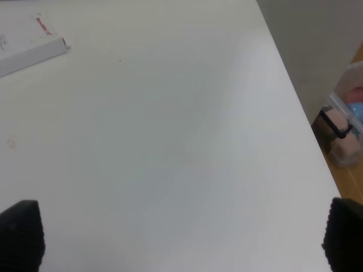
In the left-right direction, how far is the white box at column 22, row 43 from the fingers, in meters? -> Something like 0.203 m to the left.
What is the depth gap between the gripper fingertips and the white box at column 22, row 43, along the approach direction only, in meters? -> I'd say 0.351 m.
